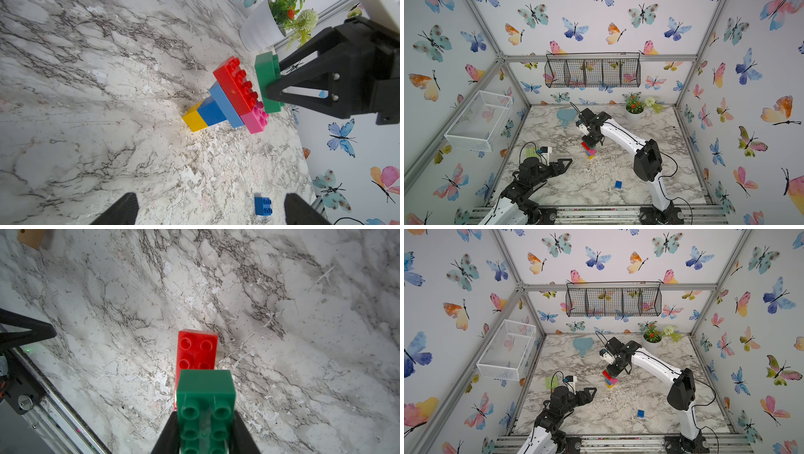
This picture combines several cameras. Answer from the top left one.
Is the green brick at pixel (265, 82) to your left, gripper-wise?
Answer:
No
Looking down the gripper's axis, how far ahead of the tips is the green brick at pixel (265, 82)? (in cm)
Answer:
10.0 cm
